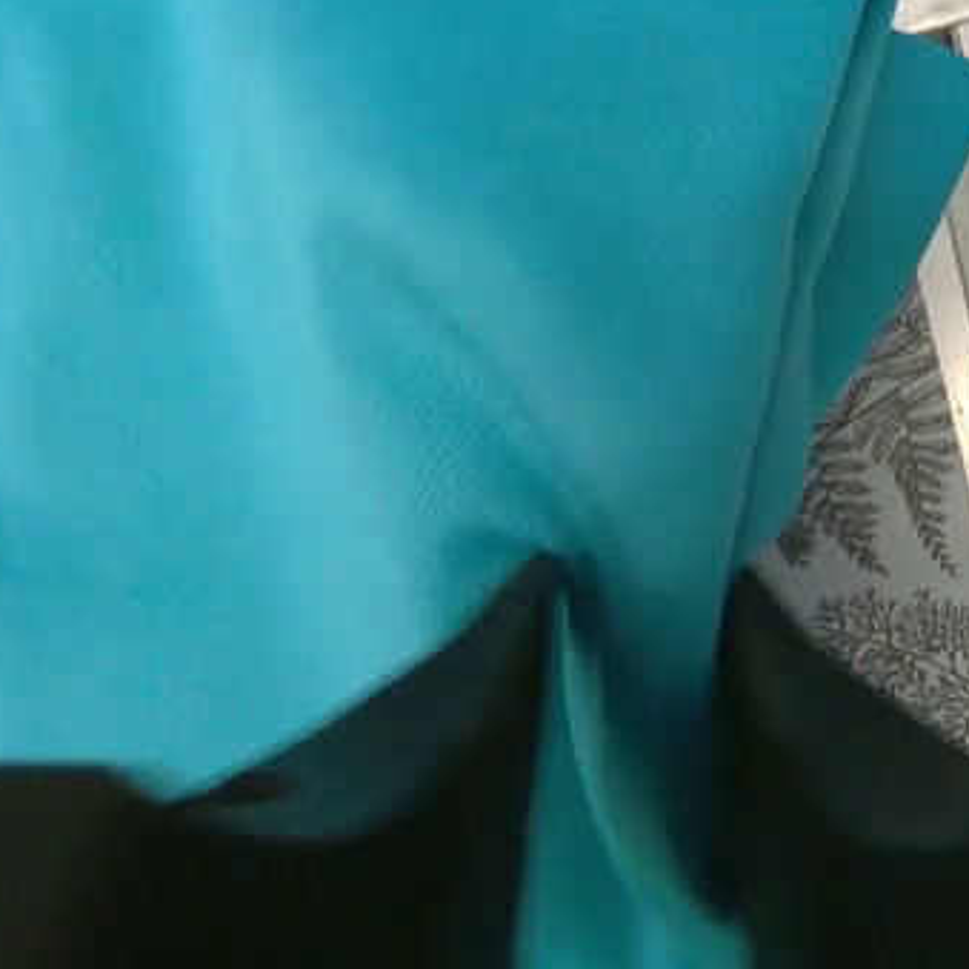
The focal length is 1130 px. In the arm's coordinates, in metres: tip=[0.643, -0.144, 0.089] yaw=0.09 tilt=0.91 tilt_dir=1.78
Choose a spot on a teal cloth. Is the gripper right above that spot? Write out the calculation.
Teal cloth: pixel (227, 278)
Where the gripper would land: (633, 580)
Gap right in the picture ≈ -0.074 m
Gap up in the picture ≈ 0.046 m
Picture right, in the arm's axes = (cos(yaw), sin(yaw)) = (cos(0.09), sin(0.09)) = (0.996, 0.090)
Picture up, in the arm's axes = (-sin(yaw), cos(yaw)) = (-0.090, 0.996)
Move = gap right × picture right + gap up × picture up = -0.074 × (0.996, 0.090) + 0.046 × (-0.090, 0.996) = (-0.078, 0.039) m
Goal = tip + move = (0.643, -0.144) + (-0.078, 0.039) = (0.565, -0.105) m
Distance to move = √((-0.078)² + 0.039²) = 0.087 m
Lined up (within 0.02 m)? 0.087 ≥ 0.02, so no
